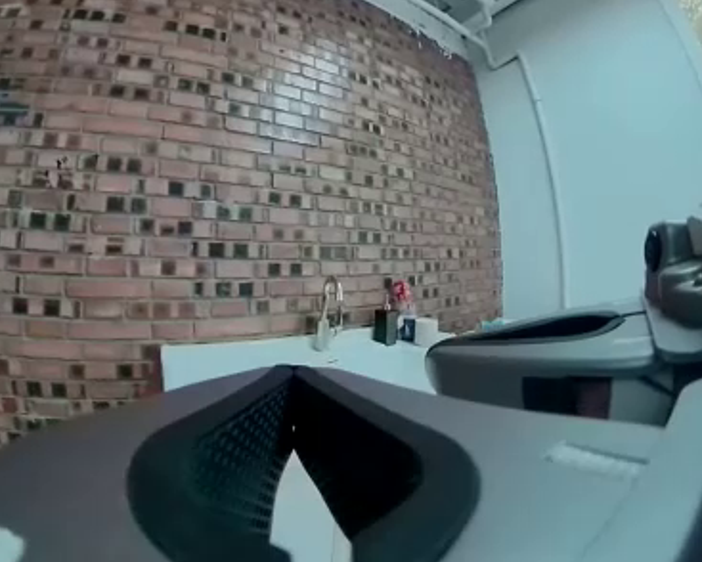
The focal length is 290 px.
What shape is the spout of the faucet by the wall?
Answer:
Curved like an arch
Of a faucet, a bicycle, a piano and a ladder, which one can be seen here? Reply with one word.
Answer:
Faucet
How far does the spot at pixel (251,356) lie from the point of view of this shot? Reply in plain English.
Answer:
The spot at pixel (251,356) sits 82.3 cm from the camera.
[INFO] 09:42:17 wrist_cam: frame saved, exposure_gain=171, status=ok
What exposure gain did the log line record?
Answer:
171
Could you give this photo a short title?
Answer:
Robot gripper facing a brick wall
